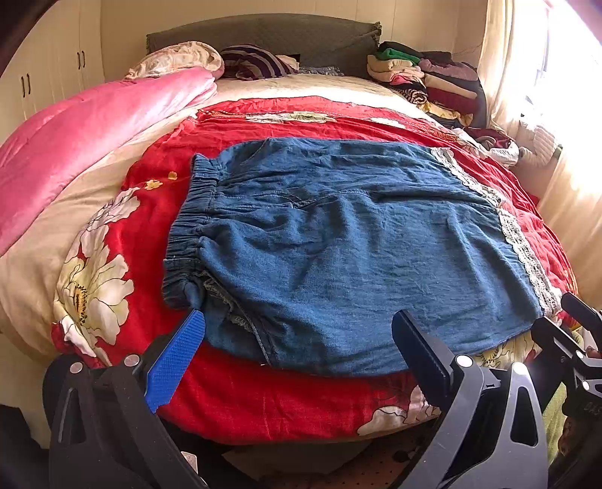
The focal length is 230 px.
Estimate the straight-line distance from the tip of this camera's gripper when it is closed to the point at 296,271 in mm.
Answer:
59

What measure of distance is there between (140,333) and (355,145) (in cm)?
38.0

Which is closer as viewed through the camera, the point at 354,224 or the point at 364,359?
the point at 364,359

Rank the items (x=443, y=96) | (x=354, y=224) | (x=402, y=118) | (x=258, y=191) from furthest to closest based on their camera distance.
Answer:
(x=443, y=96) → (x=402, y=118) → (x=258, y=191) → (x=354, y=224)

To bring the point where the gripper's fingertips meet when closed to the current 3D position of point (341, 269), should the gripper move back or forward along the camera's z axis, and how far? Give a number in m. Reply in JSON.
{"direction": "forward", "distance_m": 0.061}

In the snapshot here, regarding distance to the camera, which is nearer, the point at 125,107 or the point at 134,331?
the point at 134,331

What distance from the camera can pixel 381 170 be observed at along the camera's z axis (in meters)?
0.326

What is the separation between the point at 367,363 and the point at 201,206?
204mm

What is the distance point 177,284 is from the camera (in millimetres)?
166

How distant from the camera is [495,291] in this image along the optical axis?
0.619 ft

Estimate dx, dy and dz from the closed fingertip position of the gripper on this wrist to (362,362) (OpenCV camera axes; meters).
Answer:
(0.046, 0.048, 0.018)

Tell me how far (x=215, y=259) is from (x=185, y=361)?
0.095 m

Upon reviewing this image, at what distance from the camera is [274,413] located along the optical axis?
0.140 metres

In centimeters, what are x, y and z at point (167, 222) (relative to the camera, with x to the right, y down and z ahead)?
(-14.4, -2.8, 22.3)

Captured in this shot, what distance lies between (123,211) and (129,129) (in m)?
0.438

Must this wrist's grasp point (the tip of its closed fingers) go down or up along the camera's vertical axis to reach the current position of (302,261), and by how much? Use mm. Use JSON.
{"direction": "up", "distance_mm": 23}

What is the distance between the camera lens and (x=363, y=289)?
186mm

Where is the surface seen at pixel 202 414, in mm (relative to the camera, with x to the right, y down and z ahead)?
(-74, 127, 131)

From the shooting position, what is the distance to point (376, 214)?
23.0 cm

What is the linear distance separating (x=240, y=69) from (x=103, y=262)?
1549 millimetres

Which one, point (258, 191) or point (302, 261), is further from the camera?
point (258, 191)

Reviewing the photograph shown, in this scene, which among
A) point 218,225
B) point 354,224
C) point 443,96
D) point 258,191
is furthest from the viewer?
point 443,96

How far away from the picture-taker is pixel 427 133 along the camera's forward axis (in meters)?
0.516

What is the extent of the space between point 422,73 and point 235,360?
202.8 centimetres

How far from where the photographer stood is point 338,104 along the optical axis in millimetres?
623

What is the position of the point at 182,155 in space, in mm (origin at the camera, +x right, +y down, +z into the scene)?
(-189, -149, 320)

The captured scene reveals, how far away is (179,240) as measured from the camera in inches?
7.25
